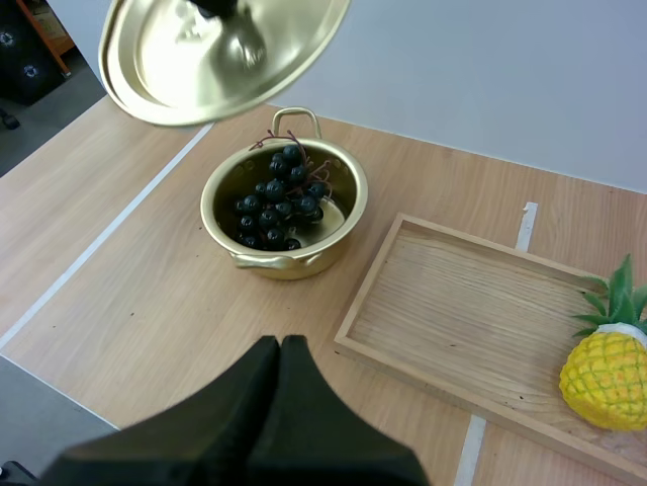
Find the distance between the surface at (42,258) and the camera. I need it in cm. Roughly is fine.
46
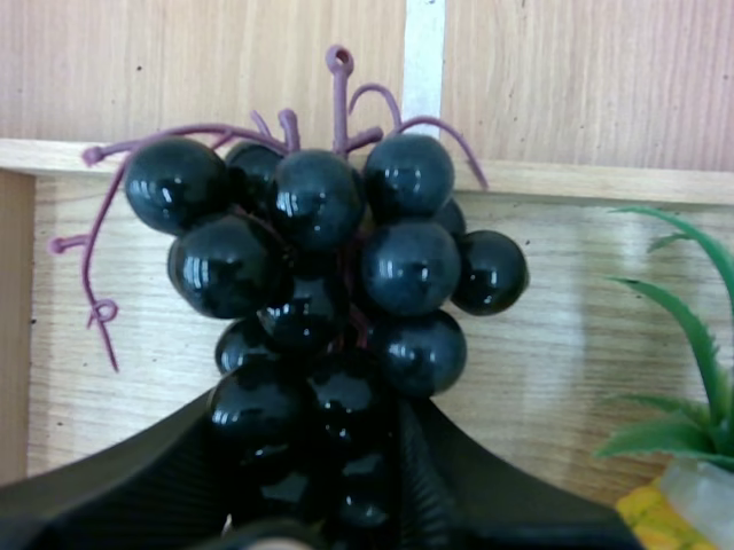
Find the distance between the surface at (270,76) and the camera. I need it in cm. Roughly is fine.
14
